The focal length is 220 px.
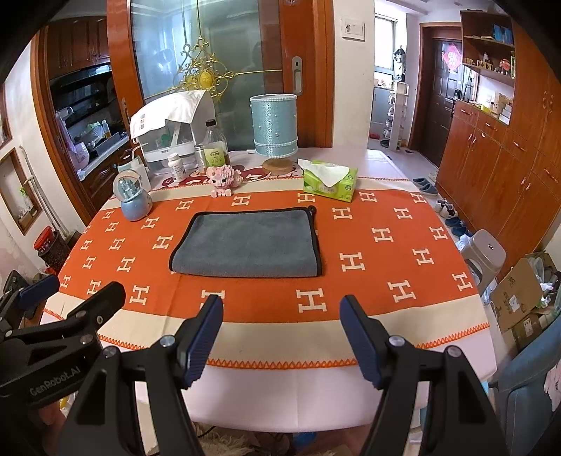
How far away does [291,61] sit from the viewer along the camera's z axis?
575mm

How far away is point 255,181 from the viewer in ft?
2.070

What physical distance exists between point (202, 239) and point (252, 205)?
0.164 metres

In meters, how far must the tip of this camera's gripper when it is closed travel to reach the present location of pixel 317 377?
0.215

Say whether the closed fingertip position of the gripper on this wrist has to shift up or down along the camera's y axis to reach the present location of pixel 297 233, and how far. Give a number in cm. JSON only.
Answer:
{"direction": "up", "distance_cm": 5.2}

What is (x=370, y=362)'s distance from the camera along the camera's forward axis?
0.077 metres

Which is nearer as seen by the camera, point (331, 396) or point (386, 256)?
point (331, 396)

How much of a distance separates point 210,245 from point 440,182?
233.8 centimetres

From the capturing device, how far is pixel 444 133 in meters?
1.963

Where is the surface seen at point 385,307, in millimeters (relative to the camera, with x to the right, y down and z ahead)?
(181, 115, 328)

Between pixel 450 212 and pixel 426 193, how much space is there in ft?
1.121

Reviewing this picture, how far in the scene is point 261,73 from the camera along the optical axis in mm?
627

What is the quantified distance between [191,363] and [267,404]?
24.1 centimetres

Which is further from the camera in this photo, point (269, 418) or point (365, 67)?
point (365, 67)

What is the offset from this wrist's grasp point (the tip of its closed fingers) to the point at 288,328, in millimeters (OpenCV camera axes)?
(11, 101, 190)

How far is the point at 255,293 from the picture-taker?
0.368 metres

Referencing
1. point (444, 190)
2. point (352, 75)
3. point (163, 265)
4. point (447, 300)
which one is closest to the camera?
point (447, 300)

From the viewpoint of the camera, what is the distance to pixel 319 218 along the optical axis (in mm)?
497

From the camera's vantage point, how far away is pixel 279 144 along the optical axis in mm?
566

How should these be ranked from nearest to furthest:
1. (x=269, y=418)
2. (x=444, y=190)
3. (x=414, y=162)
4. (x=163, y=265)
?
(x=269, y=418) < (x=163, y=265) < (x=444, y=190) < (x=414, y=162)

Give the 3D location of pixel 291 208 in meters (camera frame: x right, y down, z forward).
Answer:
(0.024, -0.077, 0.498)

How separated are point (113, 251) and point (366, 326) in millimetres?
619

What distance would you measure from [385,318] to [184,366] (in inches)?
13.17

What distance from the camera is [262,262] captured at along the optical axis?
39.7cm

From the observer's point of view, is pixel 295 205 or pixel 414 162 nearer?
pixel 295 205

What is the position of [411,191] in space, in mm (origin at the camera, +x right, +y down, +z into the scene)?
(408, -156, 569)

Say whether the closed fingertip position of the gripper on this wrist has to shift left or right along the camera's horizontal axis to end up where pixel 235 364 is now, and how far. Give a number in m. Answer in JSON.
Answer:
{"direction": "left", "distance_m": 0.071}
